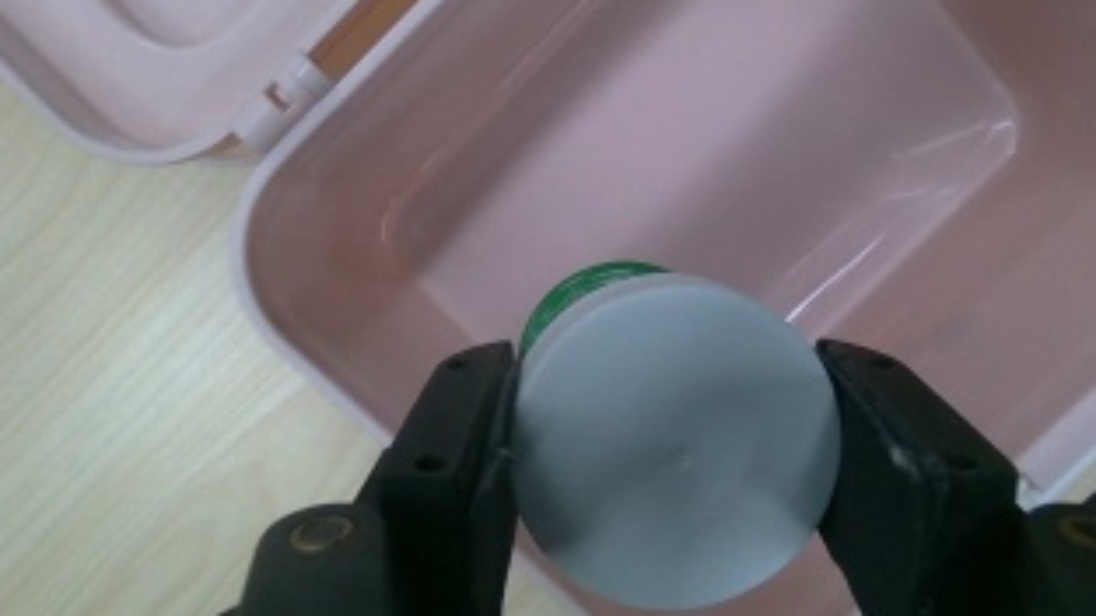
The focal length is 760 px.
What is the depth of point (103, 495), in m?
0.279
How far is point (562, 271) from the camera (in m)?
0.278
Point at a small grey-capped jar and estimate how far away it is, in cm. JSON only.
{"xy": [674, 442], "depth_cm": 9.1}
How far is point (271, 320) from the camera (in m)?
0.151
